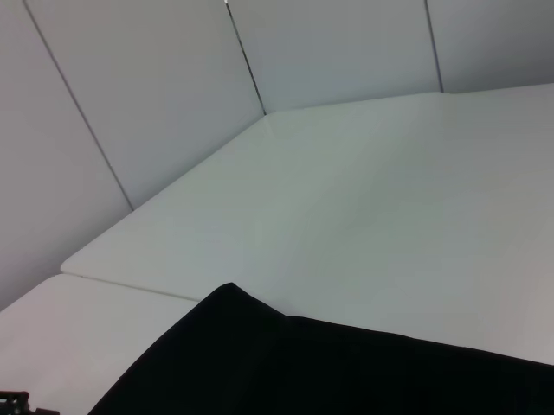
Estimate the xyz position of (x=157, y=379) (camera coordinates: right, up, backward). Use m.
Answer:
(-0.117, -0.160, -0.494)

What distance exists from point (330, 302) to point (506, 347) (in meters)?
0.17

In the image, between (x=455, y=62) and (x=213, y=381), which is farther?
(x=455, y=62)

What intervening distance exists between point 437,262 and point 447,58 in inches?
19.84

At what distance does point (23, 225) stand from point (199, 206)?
27.6 cm

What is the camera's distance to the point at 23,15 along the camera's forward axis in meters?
0.80

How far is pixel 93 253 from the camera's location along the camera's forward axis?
83.1cm

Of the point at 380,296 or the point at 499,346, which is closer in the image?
the point at 499,346

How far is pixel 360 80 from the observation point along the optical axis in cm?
101.3

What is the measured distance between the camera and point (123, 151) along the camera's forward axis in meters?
0.94

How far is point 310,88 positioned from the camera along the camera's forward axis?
3.567ft

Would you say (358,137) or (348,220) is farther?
(358,137)

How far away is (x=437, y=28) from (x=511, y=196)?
1.360ft

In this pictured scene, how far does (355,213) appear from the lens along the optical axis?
2.158 feet

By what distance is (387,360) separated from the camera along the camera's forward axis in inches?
16.51

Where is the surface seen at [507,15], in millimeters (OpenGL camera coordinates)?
(344, 295, -807)

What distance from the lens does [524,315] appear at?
421 mm

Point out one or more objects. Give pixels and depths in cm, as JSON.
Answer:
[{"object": "pale panelled wall", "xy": [130, 86], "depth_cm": 94.0}, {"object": "black shirt", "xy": [346, 372], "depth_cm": 42.3}, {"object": "white table", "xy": [390, 208], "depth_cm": 63.9}]
